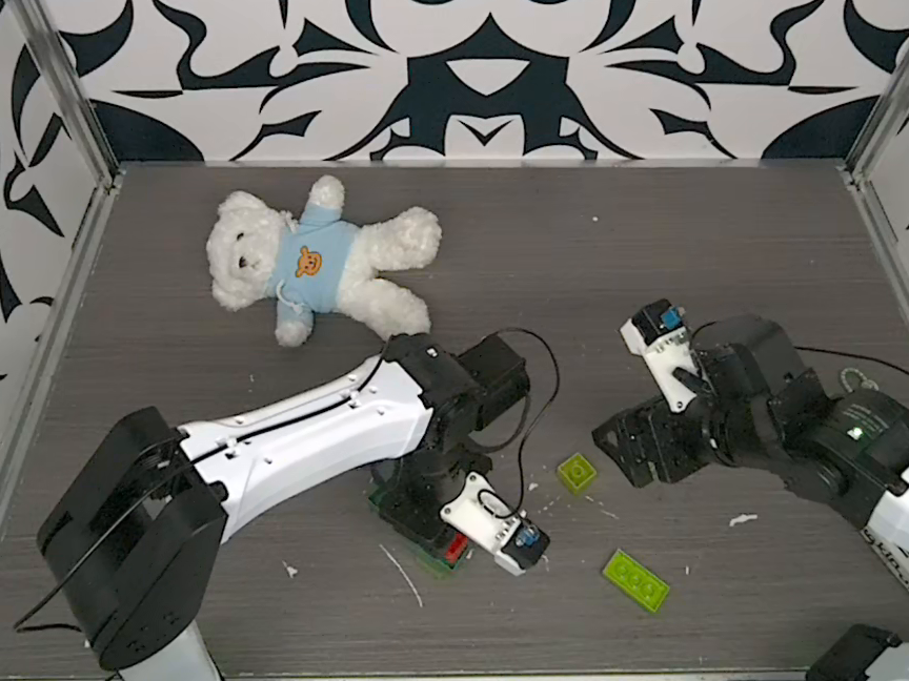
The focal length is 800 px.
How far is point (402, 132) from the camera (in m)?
1.22
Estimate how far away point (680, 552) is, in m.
0.86
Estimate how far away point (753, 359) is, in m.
0.58
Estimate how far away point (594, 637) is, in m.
0.81
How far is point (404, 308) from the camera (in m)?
0.99
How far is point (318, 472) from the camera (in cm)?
52.4
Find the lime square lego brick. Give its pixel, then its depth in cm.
(577, 472), 90.2 cm
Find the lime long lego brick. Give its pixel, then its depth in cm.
(631, 577), 84.2 cm
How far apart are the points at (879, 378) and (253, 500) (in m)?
0.83
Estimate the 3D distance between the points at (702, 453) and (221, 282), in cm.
64.3
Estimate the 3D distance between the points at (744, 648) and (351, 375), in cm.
53.9
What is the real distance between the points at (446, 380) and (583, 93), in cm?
69.3
